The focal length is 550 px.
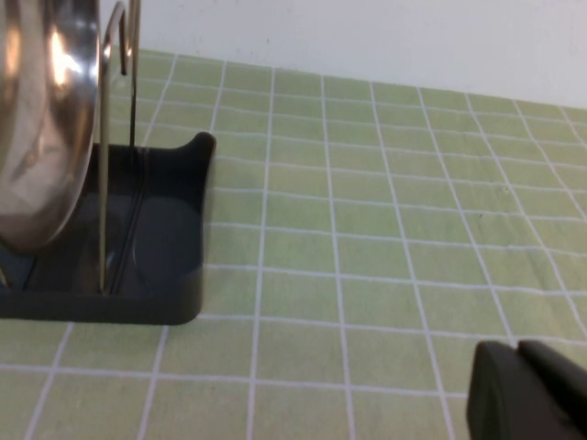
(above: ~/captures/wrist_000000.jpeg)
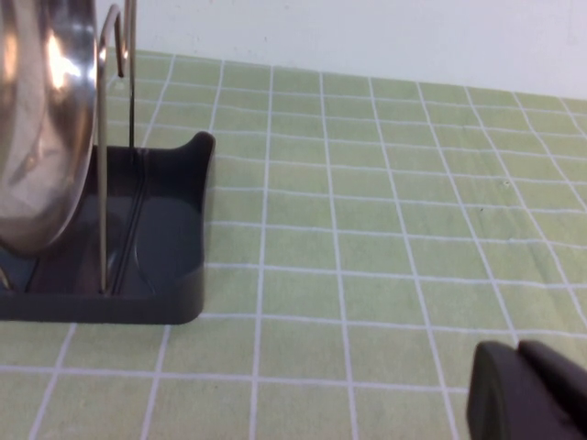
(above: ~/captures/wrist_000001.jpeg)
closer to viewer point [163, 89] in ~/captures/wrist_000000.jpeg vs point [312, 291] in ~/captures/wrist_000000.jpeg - Point [312, 291] in ~/captures/wrist_000000.jpeg
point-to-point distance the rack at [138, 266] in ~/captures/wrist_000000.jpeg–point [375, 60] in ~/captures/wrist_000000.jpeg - 341 mm
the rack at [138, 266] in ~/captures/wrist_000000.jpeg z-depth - 340 mm
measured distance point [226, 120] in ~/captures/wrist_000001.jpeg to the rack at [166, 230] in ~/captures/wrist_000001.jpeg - 147 mm
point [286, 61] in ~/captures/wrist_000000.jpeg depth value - 560 mm
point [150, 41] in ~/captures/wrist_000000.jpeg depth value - 547 mm
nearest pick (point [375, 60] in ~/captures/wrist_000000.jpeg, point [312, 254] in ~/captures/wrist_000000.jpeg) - Point [312, 254] in ~/captures/wrist_000000.jpeg
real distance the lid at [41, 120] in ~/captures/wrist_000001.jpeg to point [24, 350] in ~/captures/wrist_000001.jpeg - 118 mm
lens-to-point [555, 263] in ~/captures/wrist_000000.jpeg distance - 399 mm
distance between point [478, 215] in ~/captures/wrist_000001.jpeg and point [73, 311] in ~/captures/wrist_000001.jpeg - 291 mm
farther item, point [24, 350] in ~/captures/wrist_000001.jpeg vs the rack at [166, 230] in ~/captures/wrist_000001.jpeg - The rack at [166, 230] in ~/captures/wrist_000001.jpeg
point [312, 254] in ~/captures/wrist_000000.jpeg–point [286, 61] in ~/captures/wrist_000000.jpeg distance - 267 mm
